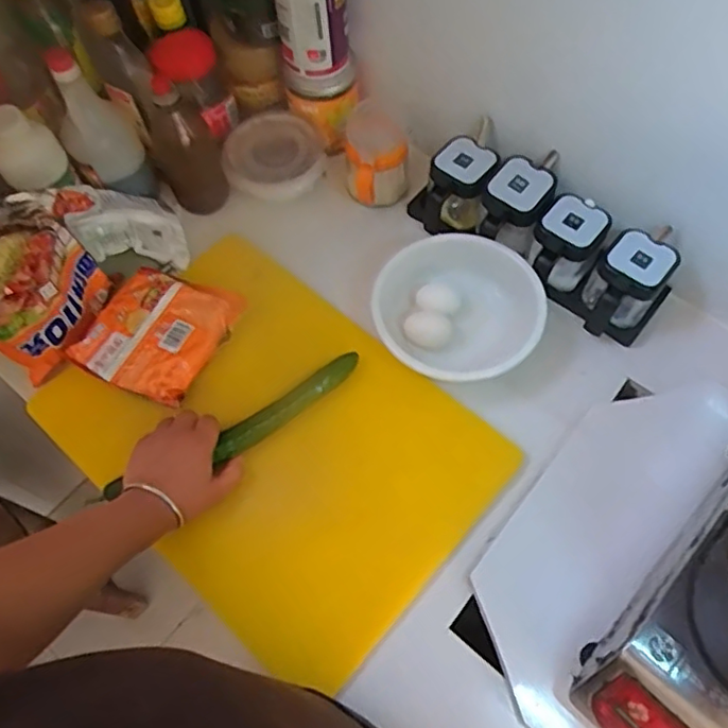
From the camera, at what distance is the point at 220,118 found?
83.6 centimetres

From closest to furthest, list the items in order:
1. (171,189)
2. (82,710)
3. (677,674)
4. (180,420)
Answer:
(82,710)
(677,674)
(180,420)
(171,189)

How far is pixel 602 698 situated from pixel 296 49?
762mm

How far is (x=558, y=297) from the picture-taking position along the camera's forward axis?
30.47 inches

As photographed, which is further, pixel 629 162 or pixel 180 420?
pixel 629 162

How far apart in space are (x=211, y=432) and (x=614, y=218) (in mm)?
520

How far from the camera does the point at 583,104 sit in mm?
729

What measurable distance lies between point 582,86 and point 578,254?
198mm

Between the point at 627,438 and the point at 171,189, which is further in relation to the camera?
the point at 171,189

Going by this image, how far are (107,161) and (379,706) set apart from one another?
0.714 metres

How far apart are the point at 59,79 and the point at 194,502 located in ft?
1.596

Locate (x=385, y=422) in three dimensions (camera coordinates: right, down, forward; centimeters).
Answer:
(2.5, 6.7, 70.4)

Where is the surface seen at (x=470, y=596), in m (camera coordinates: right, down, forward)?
(0.106, 0.232, 0.621)

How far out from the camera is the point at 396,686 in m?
0.598

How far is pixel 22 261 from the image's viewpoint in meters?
0.653

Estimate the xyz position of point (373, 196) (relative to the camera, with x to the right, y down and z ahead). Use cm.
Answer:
(1.2, -21.7, 81.1)

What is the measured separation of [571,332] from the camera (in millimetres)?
754

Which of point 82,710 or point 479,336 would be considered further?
point 479,336

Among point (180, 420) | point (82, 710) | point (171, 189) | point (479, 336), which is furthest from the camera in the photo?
point (171, 189)

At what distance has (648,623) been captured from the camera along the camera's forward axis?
19.44 inches

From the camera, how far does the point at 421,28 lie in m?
0.745

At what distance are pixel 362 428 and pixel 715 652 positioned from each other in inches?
15.08

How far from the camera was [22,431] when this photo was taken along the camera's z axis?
118.3 centimetres
